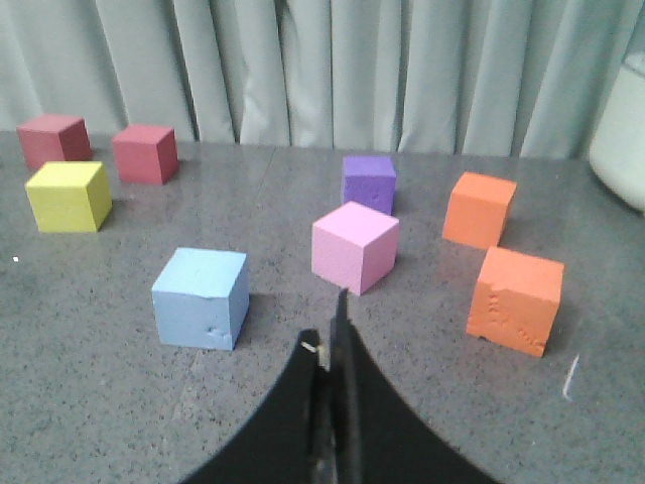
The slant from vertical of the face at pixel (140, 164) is 2 deg.
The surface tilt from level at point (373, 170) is 1 deg.
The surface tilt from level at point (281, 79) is 87 deg.
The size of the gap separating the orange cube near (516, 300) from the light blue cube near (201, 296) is 7.4 inches.
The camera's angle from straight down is 57 deg.
